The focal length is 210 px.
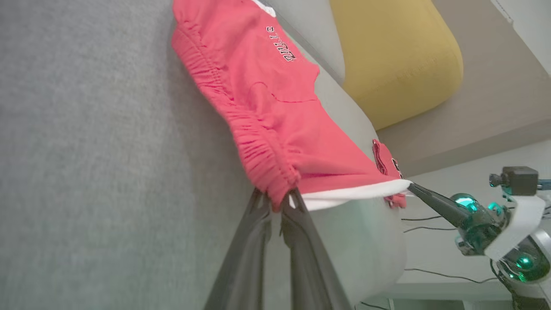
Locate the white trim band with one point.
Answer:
(348,193)

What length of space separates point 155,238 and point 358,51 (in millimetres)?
872

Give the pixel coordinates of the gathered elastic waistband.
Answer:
(241, 128)

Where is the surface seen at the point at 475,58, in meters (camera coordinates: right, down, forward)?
(0.759, -0.403, 0.758)

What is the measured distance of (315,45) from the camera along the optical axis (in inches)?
25.30

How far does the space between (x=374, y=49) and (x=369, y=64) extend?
0.054m

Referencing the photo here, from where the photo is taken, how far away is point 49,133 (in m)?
0.107

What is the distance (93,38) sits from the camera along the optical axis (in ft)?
0.441

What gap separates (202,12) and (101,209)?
0.182 m

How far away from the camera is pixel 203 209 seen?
160 millimetres

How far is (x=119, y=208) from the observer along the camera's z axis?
0.122m

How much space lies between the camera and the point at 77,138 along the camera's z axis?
0.116 m

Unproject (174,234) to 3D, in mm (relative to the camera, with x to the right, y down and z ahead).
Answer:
(-68, 47, 142)

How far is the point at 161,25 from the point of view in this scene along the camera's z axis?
177 mm

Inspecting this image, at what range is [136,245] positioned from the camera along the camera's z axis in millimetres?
125

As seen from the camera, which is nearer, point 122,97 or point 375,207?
point 122,97

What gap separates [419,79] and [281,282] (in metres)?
0.848

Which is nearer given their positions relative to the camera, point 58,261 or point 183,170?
point 58,261

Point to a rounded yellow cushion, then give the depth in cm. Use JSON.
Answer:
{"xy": [396, 55], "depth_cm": 68.4}

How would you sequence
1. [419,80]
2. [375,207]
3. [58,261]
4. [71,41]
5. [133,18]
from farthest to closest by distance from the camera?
1. [419,80]
2. [375,207]
3. [133,18]
4. [71,41]
5. [58,261]
